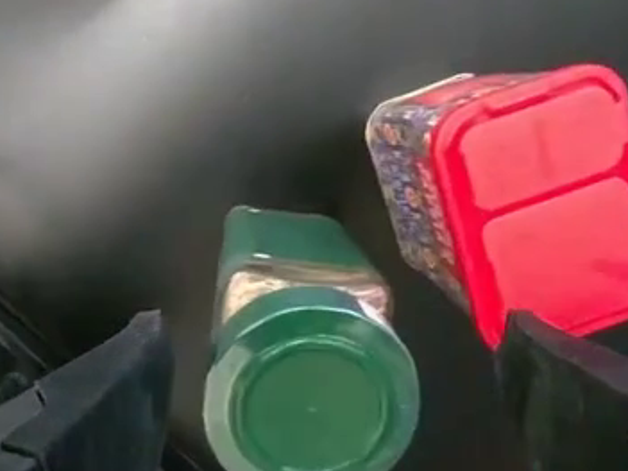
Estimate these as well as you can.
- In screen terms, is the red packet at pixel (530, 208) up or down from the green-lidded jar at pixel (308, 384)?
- up
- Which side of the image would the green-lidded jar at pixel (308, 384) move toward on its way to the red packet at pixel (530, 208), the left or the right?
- right
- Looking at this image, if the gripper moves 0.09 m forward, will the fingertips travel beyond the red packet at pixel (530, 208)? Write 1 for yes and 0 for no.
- 1
